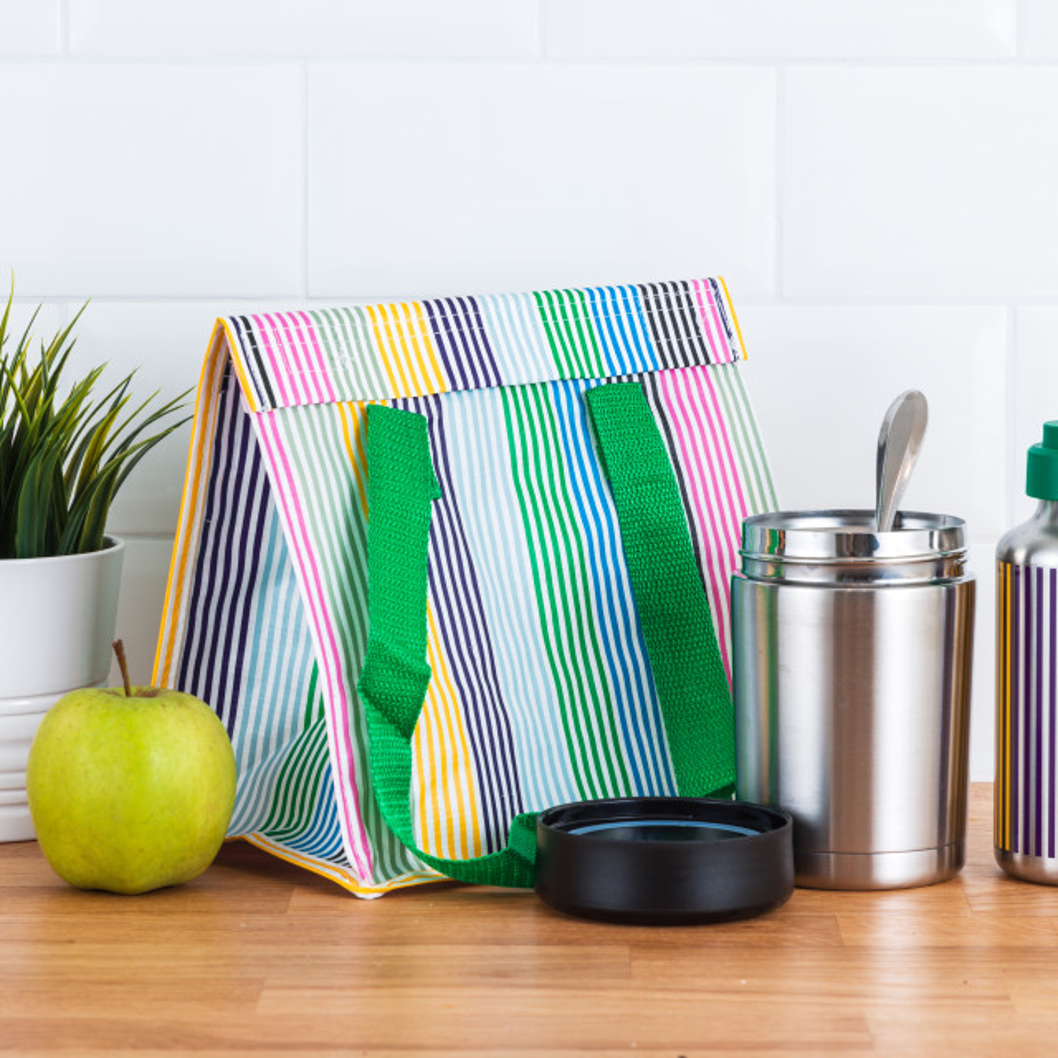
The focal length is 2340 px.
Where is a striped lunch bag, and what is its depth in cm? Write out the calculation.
Pixel: (462, 567)
Edge pixels: (233, 835), (724, 285)
Apparent span = sqrt((724 - 233)**2 + (835 - 285)**2) = 737 px
Actual span ~ 29.7 cm
Distance from the camera = focal length * actual span / apparent span = 2340 * 29.7 / 737 = 94.3 cm
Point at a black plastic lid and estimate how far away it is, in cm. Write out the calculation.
Pixel: (665, 860)
Edge pixels: (536, 860), (791, 860)
Apparent span = 791 - 536 = 255 px
Actual span ~ 9.1 cm
Distance from the camera = focal length * actual span / apparent span = 2340 * 9.1 / 255 = 83.5 cm
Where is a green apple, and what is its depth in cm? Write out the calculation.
Pixel: (129, 787)
Edge pixels: (52, 865), (209, 708)
Apparent span = sqrt((209 - 52)**2 + (865 - 708)**2) = 222 px
Actual span ~ 8.2 cm
Distance from the camera = focal length * actual span / apparent span = 2340 * 8.2 / 222 = 86.4 cm
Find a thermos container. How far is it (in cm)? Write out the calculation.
Pixel: (1029, 680)
Edge pixels: (1025, 878), (1045, 425)
Apparent span = sqrt((1045 - 1025)**2 + (878 - 425)**2) = 453 px
Actual span ~ 17.0 cm
Distance from the camera = focal length * actual span / apparent span = 2340 * 17.0 / 453 = 87.8 cm
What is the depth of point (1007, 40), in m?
1.047
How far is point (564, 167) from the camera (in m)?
1.050
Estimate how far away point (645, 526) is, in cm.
95.1
